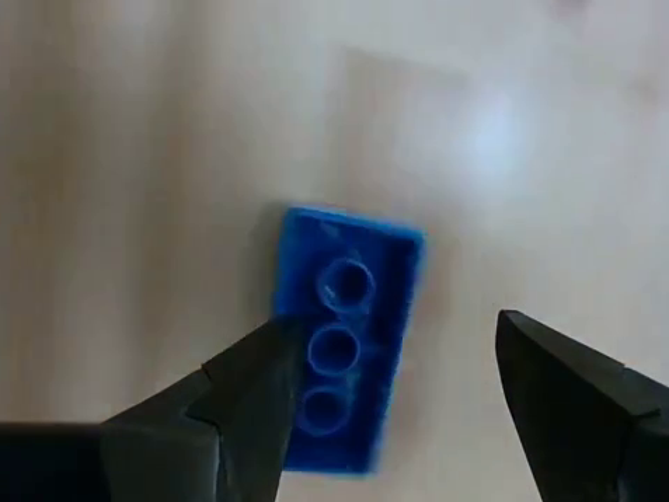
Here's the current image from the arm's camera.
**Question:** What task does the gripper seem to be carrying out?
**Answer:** picking up a blue toy brick

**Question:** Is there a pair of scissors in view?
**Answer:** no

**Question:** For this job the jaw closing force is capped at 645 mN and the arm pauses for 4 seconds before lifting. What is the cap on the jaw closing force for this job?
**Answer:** The jaw closing force is capped at 645 mN.

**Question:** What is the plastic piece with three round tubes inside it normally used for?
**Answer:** building toy models

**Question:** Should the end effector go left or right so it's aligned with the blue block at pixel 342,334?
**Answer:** left

